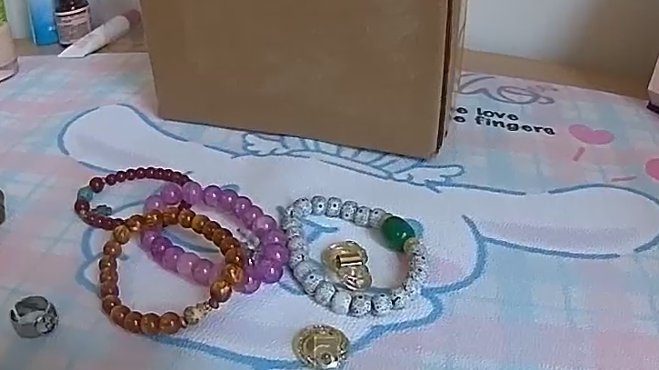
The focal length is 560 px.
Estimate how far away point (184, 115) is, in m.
0.337
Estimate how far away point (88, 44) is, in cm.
47.3
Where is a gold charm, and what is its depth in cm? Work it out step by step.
Pixel: (321, 346)
Edge pixels: (291, 345), (349, 350)
Span in the image = √((349 − 291)² + (350 − 345)²) = 58 px
Physical span ≈ 2.1 cm
Depth = focal length × physical span ÷ span in the image = 560 × 2.1 ÷ 58 = 20.3 cm
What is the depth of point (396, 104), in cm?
27.9
